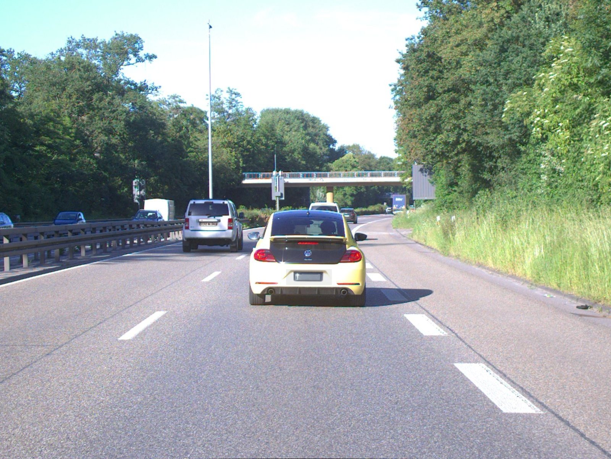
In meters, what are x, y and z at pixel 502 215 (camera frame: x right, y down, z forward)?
(5.61, -0.39, 37.20)

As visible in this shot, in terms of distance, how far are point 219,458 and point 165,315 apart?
10016 mm

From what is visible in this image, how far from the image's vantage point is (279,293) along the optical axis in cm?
1905

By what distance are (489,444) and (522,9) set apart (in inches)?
1899

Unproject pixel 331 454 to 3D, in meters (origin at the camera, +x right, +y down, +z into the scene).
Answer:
(0.16, 1.37, 8.03)

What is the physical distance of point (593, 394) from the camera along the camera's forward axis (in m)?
11.0

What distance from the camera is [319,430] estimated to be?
9.02m

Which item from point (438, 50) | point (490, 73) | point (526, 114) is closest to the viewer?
point (526, 114)

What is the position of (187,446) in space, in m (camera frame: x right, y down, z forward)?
(-0.75, 1.37, 8.32)

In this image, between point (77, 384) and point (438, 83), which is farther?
point (438, 83)

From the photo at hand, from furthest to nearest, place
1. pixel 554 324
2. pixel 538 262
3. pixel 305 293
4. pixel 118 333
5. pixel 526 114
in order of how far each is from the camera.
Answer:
pixel 526 114 → pixel 538 262 → pixel 305 293 → pixel 554 324 → pixel 118 333

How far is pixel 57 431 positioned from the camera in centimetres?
881

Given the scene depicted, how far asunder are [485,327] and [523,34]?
114 ft

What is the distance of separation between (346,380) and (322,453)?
3.36m

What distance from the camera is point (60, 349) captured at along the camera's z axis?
1362cm

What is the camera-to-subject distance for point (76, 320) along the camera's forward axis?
1720cm

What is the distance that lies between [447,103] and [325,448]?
5070 centimetres

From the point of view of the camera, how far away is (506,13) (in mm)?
53249

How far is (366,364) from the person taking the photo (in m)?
12.7

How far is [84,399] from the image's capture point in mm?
10281

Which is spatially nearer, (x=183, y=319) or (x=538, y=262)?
(x=183, y=319)

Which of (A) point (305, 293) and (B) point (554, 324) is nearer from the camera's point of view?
(B) point (554, 324)

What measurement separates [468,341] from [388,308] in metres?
4.68
